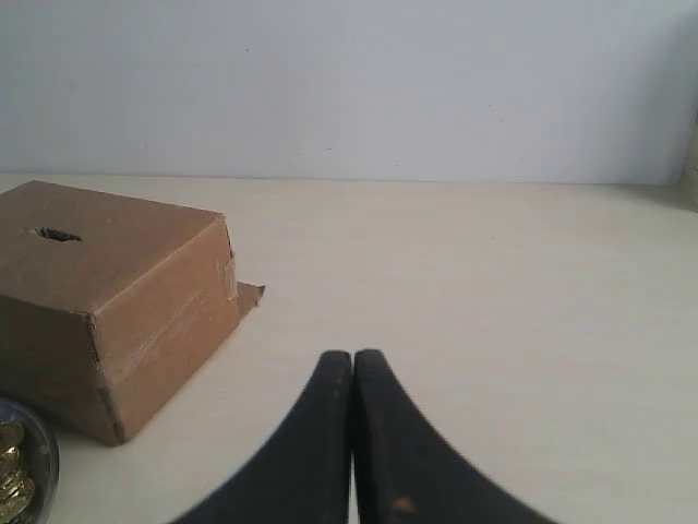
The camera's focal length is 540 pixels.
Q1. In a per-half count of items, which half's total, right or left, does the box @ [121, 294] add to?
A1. left

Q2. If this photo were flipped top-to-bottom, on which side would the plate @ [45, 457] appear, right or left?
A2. left

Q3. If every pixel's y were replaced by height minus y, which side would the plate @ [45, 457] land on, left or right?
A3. left

